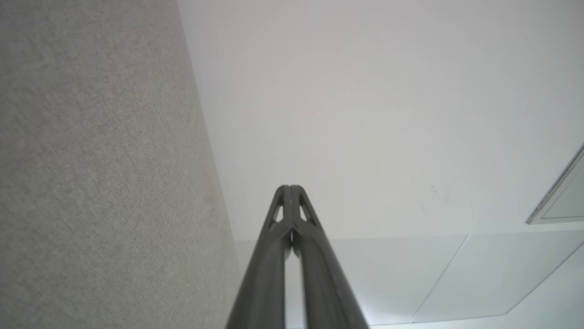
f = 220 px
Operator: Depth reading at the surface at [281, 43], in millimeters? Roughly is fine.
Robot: 471 millimeters
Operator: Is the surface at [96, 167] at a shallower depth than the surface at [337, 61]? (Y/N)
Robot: Y
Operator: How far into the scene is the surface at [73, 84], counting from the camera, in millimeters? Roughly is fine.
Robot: 143 millimeters
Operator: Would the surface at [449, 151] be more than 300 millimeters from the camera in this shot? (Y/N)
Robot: Y
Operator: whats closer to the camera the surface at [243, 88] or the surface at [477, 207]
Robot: The surface at [243, 88]
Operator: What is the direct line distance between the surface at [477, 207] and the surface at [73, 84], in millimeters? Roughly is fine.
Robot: 929 millimeters
